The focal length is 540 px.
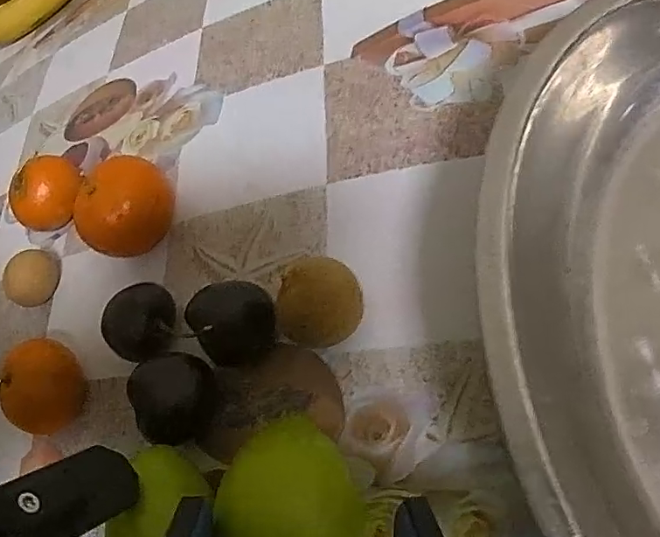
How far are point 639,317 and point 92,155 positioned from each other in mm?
249

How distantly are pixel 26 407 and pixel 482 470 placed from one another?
15.5 centimetres

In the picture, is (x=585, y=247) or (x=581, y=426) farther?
(x=585, y=247)

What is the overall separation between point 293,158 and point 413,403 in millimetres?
101

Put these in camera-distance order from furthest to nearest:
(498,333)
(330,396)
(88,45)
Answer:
1. (88,45)
2. (330,396)
3. (498,333)

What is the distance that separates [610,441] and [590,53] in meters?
0.109

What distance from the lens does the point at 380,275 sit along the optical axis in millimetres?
164

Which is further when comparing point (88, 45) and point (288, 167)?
point (88, 45)

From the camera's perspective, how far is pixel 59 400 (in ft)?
0.560

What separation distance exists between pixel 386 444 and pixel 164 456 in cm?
6.4

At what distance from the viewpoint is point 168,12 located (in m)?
0.285

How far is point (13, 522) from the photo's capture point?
8.8 centimetres

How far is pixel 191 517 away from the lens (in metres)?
0.100

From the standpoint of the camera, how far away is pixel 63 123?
282 mm

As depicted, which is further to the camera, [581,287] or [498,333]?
[581,287]

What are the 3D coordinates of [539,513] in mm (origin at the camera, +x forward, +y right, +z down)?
(92, 42, 46)

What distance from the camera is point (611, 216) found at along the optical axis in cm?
14.0

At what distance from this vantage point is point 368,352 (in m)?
0.155

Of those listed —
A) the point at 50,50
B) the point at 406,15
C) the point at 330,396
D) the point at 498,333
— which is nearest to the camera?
the point at 498,333

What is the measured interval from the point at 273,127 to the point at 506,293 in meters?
0.128

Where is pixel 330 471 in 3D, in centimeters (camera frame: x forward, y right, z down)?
(12.2, 0.0, 4.8)

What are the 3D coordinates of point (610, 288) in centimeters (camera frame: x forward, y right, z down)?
(13.3, 7.6, 0.2)

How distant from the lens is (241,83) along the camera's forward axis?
228mm
